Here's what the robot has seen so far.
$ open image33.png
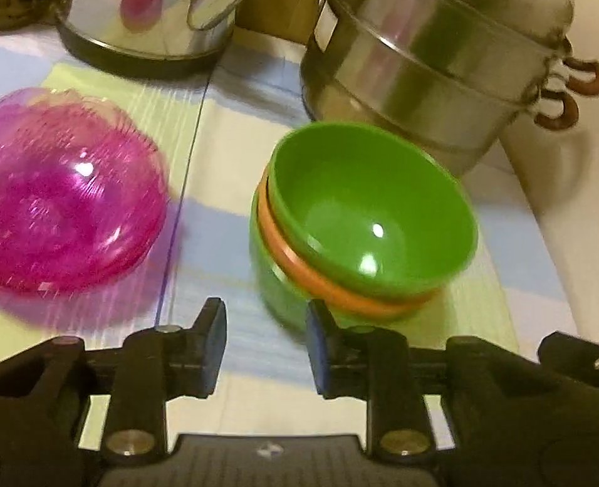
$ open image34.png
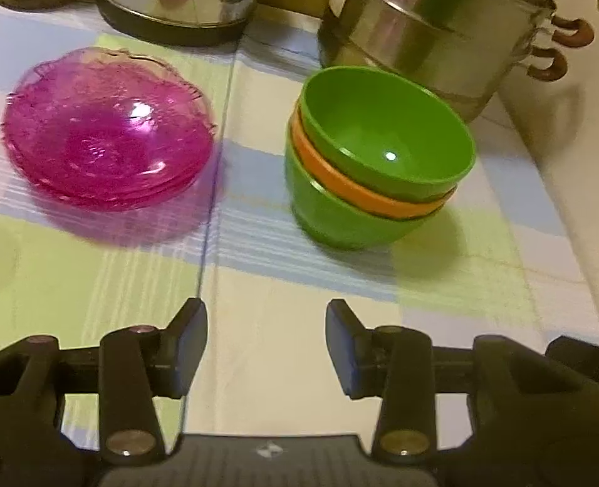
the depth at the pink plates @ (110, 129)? 0.402 m
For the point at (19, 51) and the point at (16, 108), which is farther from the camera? the point at (19, 51)
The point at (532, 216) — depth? 0.565 m
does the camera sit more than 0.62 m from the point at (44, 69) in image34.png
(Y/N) N
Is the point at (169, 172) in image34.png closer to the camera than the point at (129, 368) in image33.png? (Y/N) N
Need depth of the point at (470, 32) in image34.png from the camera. 0.455 m
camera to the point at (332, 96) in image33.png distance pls 0.485 m
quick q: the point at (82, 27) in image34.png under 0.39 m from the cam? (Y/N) N
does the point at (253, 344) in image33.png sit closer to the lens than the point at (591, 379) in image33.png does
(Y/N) N
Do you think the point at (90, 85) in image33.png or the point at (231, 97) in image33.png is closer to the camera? the point at (90, 85) in image33.png
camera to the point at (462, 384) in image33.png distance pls 0.083 m
